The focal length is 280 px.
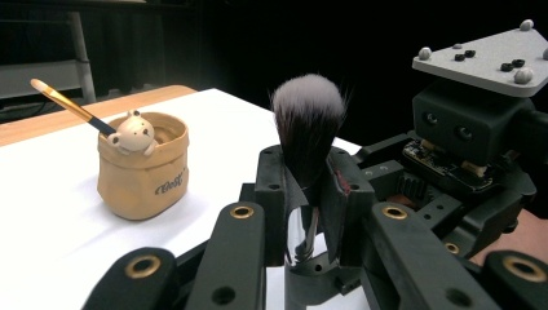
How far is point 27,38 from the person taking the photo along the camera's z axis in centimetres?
124.0

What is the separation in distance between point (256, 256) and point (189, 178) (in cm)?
29.2

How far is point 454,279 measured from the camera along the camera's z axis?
47 millimetres

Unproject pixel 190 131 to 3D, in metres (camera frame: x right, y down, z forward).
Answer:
(-0.127, -0.037, 0.424)

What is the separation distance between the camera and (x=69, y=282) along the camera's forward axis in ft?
0.677

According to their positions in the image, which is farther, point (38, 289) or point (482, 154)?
point (38, 289)

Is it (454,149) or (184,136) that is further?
(184,136)

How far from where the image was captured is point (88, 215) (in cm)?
26.1

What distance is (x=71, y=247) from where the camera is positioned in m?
0.230

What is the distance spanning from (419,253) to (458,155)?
0.412ft

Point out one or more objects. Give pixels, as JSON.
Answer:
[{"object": "brush", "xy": [306, 122]}]

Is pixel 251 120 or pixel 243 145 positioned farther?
pixel 251 120

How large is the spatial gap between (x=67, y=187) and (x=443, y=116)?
0.337m

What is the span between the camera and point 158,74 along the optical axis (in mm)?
1807

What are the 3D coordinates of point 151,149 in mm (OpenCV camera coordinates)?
(-102, -5, 232)

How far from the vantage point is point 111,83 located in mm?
1643

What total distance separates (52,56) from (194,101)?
127.2 centimetres

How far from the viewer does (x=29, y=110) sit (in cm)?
160.1
